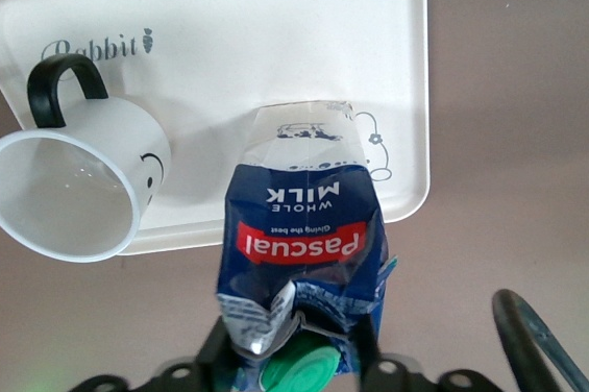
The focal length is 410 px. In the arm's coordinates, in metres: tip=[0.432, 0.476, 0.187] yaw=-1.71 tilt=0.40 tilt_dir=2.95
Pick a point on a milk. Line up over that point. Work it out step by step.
Milk: at (302, 268)
Going straight down, the gripper lands at: (293, 333)
Error right in the image ≈ 0.005 m
Error up in the image ≈ 0.043 m
Image right, in the arm's axes = (cos(yaw), sin(yaw)) = (cos(-1.71), sin(-1.71)) = (-0.139, -0.990)
Image up, in the arm's axes = (-sin(yaw), cos(yaw)) = (0.990, -0.139)
Move = error right · image right + error up · image up = 0.005 · (-0.139, -0.990) + 0.043 · (0.990, -0.139) = (0.042, -0.011) m
Goal = tip + move = (0.432, 0.476) + (0.042, -0.011) = (0.474, 0.465) m
Length of the move = √(0.042² + (-0.011)²) = 0.043 m
Lined up to begin with (within 0.02 m)? 0.043 ≥ 0.02, so no
